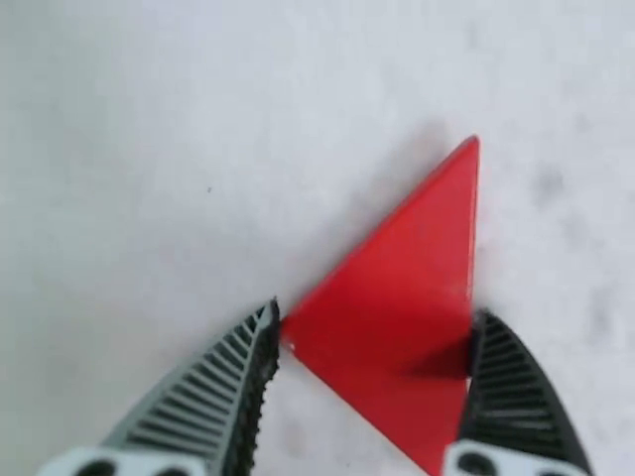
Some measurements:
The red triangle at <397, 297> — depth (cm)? 11.2
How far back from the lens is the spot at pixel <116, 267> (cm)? 12.8
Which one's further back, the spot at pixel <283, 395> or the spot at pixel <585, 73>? spot at pixel <283, 395>
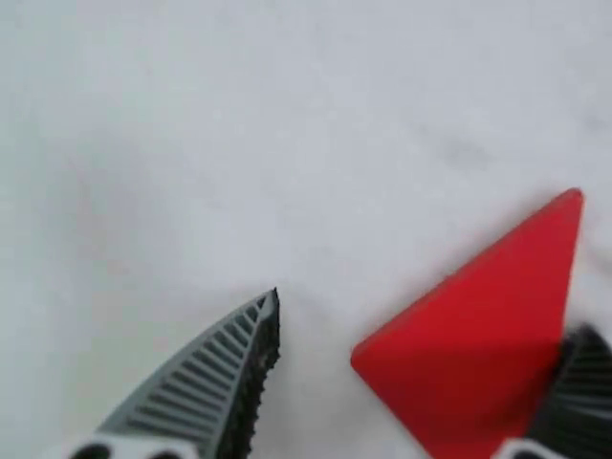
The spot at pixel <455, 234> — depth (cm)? 10.8
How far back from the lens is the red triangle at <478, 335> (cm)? 10.5
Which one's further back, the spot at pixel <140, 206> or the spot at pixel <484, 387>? spot at pixel <140, 206>
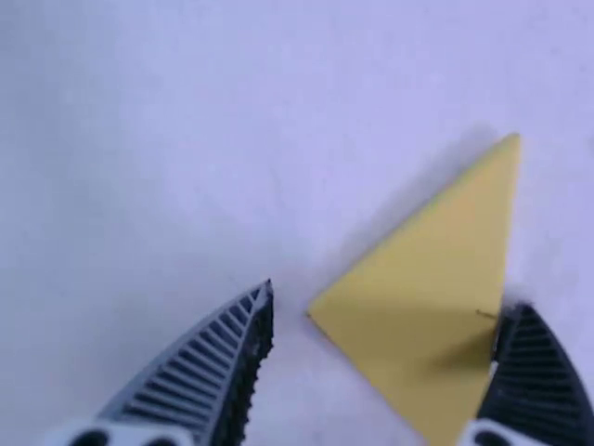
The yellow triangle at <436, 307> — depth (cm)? 12.3
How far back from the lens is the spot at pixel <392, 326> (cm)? 12.7
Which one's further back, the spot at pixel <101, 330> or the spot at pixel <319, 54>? spot at pixel <101, 330>
